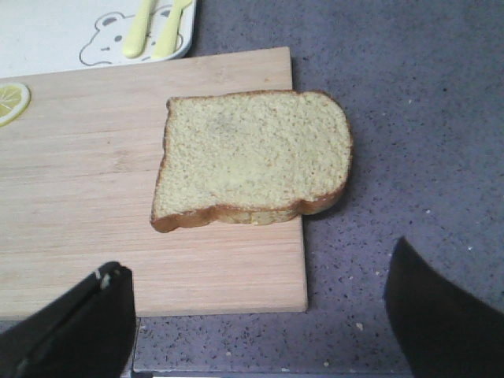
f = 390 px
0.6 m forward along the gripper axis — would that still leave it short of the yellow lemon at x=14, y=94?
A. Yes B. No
B
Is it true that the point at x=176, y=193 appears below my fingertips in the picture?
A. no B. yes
A
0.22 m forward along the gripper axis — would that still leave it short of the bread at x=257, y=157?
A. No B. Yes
A
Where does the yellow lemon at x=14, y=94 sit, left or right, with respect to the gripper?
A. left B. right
A
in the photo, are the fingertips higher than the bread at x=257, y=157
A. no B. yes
A
